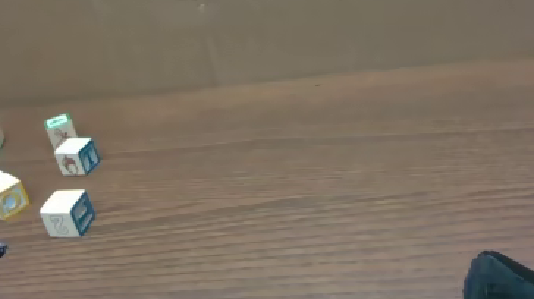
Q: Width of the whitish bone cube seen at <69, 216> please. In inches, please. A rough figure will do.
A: 2
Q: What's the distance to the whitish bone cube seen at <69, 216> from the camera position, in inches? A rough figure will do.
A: 16
